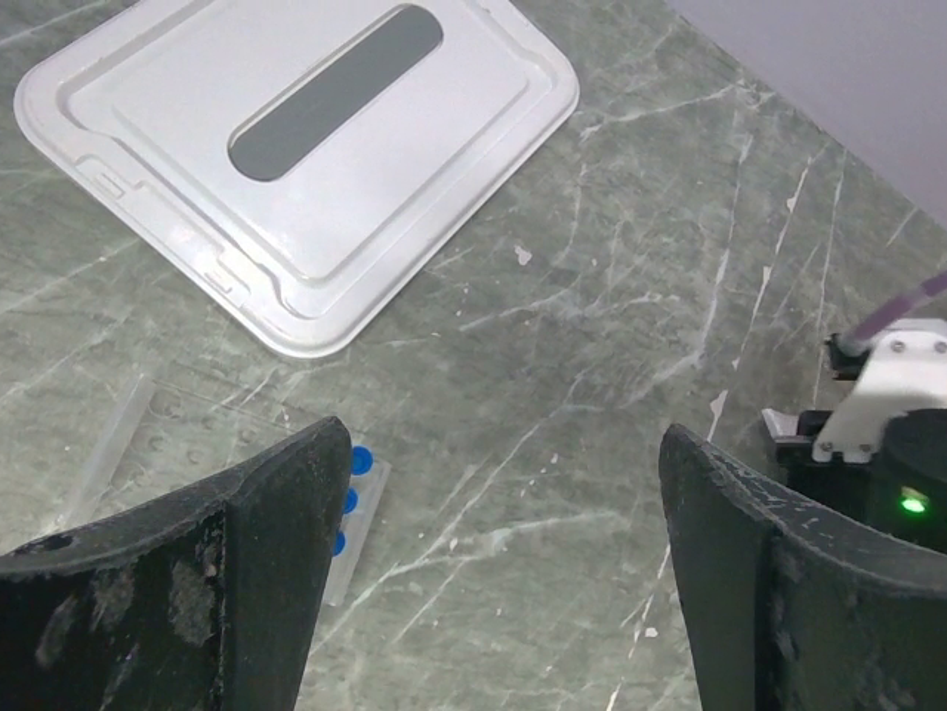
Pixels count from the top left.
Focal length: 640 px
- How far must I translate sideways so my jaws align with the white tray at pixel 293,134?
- 13.6 cm left
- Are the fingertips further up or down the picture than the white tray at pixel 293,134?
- down
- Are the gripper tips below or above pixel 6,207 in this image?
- below
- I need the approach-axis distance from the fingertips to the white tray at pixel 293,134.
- approximately 25.9 cm
